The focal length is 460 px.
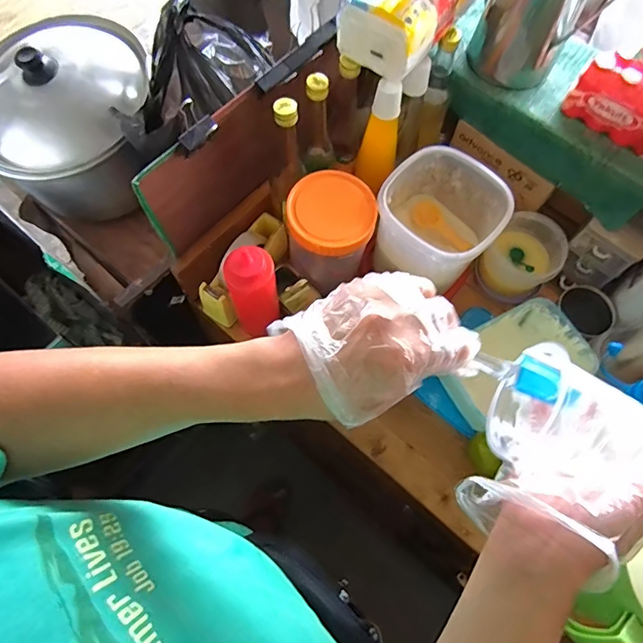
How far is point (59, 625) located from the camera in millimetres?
232

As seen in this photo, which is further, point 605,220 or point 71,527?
point 605,220

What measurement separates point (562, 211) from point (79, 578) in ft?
2.905

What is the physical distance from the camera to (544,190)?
72.9 cm

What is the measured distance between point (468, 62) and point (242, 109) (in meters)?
0.366

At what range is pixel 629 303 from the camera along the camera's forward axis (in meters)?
0.684

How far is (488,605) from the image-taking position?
30.5 centimetres

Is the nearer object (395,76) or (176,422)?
(176,422)

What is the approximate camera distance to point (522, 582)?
298 mm

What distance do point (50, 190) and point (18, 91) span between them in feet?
0.548

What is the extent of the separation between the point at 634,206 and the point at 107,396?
2.285ft

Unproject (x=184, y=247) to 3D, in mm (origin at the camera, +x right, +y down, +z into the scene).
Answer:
(-207, -111, 692)

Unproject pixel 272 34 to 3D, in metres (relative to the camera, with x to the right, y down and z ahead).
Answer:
(-0.083, -0.481, 0.766)

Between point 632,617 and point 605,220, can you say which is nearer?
point 632,617

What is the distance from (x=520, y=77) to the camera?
26.84 inches

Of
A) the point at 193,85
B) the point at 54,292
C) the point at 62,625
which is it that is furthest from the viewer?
the point at 54,292

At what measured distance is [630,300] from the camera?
0.683m

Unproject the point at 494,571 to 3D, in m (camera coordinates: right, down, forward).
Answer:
(0.117, 0.170, 0.310)

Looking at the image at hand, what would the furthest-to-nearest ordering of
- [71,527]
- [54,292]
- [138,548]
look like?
1. [54,292]
2. [138,548]
3. [71,527]

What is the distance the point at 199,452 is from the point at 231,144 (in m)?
1.087

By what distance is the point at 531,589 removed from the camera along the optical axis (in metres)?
0.295

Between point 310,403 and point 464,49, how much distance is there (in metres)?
0.656

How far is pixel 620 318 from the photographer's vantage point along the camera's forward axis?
2.281 feet
